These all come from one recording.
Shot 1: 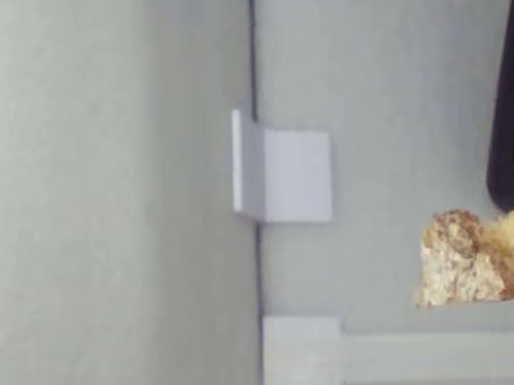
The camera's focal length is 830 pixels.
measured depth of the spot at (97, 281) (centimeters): 50.4
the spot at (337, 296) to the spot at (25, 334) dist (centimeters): 24.9
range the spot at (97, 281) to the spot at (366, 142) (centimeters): 27.1
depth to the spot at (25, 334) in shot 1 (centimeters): 50.3
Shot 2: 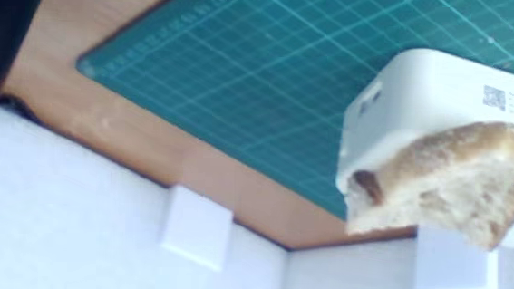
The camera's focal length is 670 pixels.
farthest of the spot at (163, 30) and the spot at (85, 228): spot at (85, 228)
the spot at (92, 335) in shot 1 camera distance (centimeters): 50.6
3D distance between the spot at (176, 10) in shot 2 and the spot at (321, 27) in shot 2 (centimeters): 9.0
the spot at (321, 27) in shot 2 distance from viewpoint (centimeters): 40.0
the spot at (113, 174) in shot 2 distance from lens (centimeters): 64.9
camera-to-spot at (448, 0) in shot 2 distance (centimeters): 36.1
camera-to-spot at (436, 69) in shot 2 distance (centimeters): 39.2
